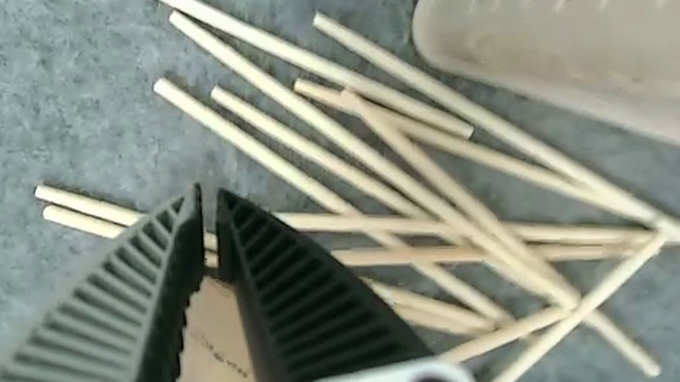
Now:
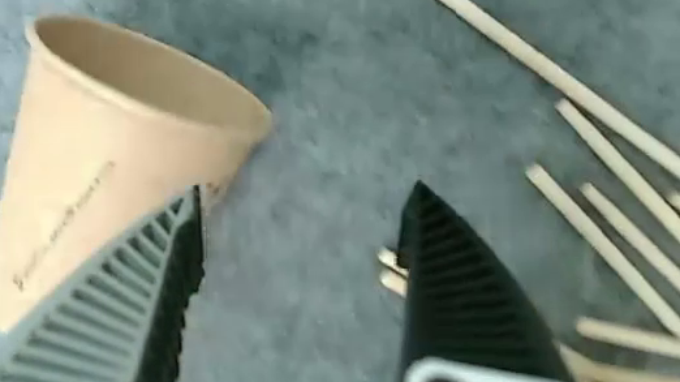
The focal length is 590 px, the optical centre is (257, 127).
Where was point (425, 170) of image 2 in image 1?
[62, 104]
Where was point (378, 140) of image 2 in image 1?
[3, 83]
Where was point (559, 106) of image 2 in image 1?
[173, 19]
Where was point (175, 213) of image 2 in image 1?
on the gripper
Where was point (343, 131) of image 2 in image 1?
out of view
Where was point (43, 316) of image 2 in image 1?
on the gripper
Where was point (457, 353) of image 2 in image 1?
on the gripper
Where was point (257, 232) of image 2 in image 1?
out of view
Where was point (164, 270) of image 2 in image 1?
on the gripper
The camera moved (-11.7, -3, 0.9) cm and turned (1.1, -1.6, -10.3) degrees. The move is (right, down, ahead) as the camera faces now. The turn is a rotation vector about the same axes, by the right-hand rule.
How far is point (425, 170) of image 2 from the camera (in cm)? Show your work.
In image 1: (62, 104)
Lens distortion: small
Corrected for the turn = (62, 104) rotated by (-1.1, 1.6, 10.3) degrees = (86, 83)
Disparity in x = 86 - 425 = -339 px
Pixels from centre = 86 - 257 = -171 px
Depth = (focal length · move right - pixels from centre · move ahead) / disparity = (590 · (-11.7) - (-171) · 0.9) / (-339) = (-6903 - (-153.9)) / (-339) = -6749.1 / (-339) = 19.9 cm
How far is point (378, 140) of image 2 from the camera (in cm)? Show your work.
In image 1: (3, 83)
Lens distortion: small
Corrected for the turn = (3, 83) rotated by (-1.1, 1.6, 10.3) degrees = (33, 52)
Disparity in x = 33 - 378 = -345 px
Pixels from centre = 33 - 257 = -224 px
Depth = (focal length · move right - pixels from centre · move ahead) / disparity = (590 · (-11.7) - (-224) · 0.9) / (-345) = (-6903 - (-201.6)) / (-345) = -6701.4 / (-345) = 19.4 cm
